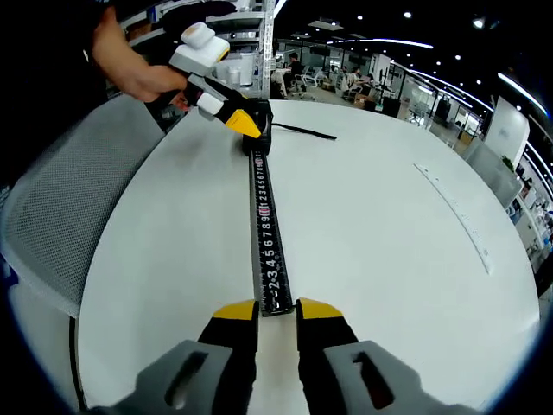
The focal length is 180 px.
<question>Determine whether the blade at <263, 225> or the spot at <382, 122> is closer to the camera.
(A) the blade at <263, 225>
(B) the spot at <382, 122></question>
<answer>A</answer>
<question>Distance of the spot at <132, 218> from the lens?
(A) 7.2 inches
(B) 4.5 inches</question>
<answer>A</answer>
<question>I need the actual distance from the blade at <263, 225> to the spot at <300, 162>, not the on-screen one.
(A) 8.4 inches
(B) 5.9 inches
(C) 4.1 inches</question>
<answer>B</answer>
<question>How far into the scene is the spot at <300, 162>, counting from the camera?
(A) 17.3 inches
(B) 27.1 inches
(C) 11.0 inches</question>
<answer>C</answer>
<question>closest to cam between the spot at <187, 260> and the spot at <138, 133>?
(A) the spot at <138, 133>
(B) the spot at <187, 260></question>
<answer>B</answer>
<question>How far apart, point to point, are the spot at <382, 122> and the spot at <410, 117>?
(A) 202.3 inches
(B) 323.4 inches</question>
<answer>A</answer>
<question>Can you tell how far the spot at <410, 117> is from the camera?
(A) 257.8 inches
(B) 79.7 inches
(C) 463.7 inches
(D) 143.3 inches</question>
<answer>D</answer>
